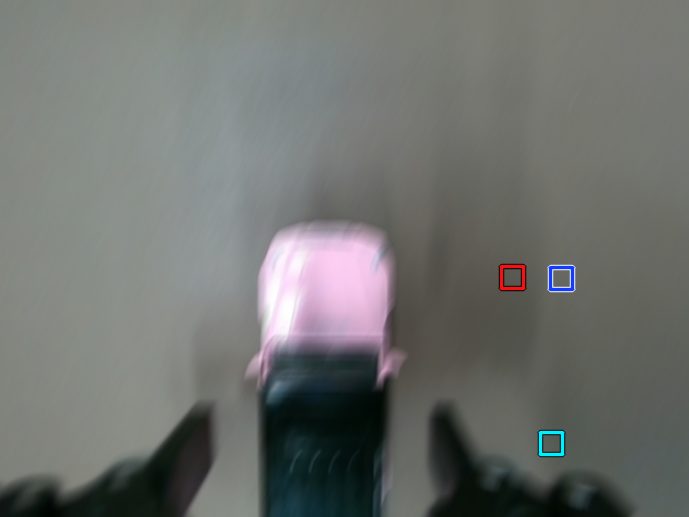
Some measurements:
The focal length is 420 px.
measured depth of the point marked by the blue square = 7.4 inches
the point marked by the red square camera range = 7.4 inches
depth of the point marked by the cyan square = 7.6 inches
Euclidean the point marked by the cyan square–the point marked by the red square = 3.2 inches
